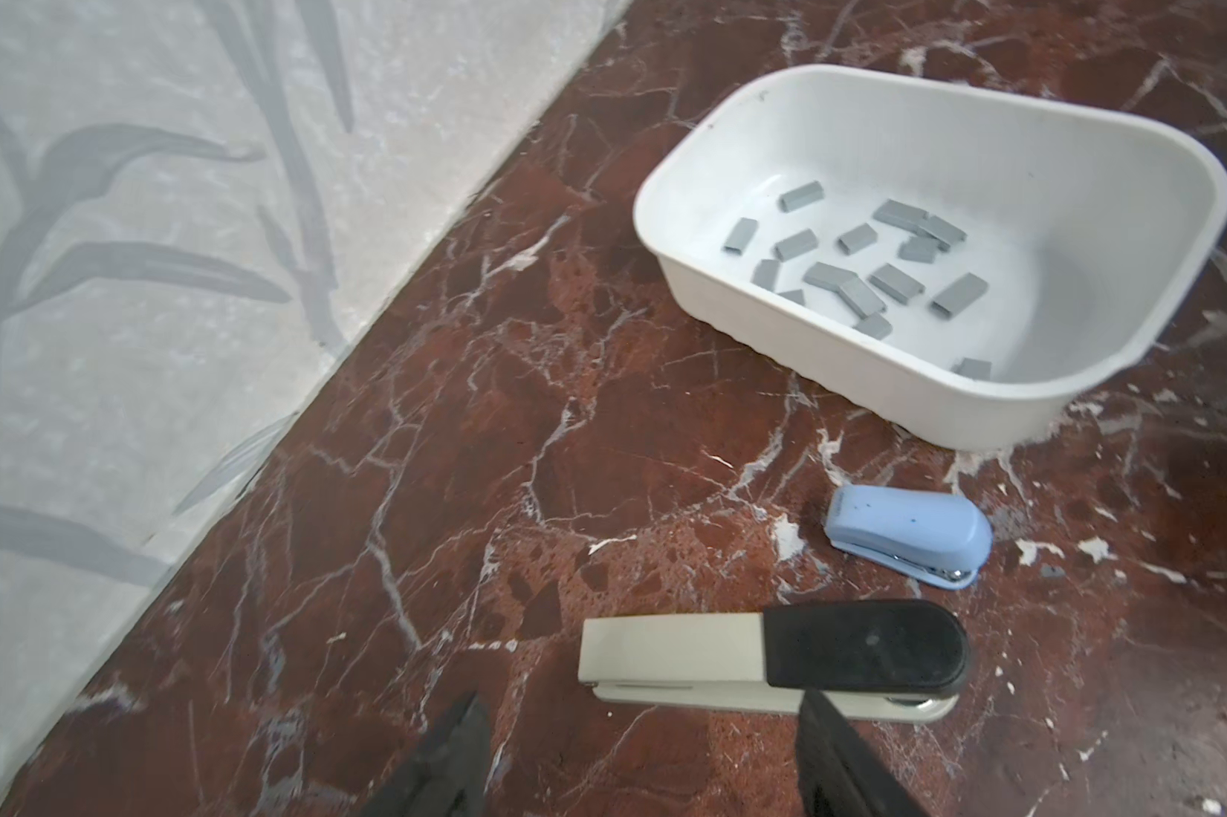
Check whether the white plastic tub measures more than 30cm from side to side.
A) No B) Yes
=> A)
Which would the camera see as farther away: the longer black-and-beige stapler at column 781, row 653 or the white plastic tub?
A) the longer black-and-beige stapler B) the white plastic tub
=> B)
Determine the length of the white plastic tub.
A) 11.6cm B) 25.2cm C) 5.3cm
=> B)
how far away is the pale blue mini stapler at column 907, row 531 from the camera in this shot
A) 32.9cm B) 20.1cm C) 12.3cm
=> B)
